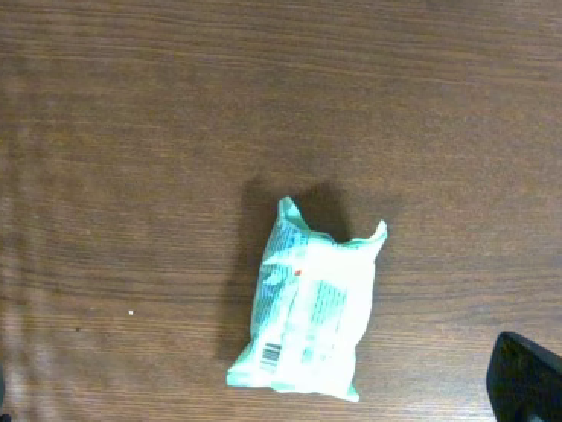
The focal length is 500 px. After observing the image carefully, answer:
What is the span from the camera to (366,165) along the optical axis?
352mm

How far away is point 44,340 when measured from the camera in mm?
325

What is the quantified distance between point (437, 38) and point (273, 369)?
257 millimetres

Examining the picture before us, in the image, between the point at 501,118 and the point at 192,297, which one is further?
the point at 501,118

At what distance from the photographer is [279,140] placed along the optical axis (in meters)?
0.35

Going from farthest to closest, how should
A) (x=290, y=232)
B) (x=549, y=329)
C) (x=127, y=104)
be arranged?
(x=549, y=329) → (x=127, y=104) → (x=290, y=232)

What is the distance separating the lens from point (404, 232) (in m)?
0.35

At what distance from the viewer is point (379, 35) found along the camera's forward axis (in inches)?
13.99

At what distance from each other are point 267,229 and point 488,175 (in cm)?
16.2

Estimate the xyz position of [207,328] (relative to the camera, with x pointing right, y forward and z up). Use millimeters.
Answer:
(-50, 337, -79)

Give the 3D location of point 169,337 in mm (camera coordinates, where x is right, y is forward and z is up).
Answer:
(-76, 334, -85)

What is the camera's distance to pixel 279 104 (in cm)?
34.6

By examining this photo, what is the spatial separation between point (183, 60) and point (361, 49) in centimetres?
12.7

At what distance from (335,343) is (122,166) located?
18.3 centimetres

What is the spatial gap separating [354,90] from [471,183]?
0.349 feet

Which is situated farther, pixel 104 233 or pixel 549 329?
pixel 549 329

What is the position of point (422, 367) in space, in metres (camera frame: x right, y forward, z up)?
(0.097, 0.352, -0.108)

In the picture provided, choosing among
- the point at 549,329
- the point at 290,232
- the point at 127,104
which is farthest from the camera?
the point at 549,329

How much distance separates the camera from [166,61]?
338mm

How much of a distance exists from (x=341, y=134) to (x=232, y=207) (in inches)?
3.65

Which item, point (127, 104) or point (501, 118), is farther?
point (501, 118)

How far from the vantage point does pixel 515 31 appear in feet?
1.20

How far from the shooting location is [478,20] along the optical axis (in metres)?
0.36
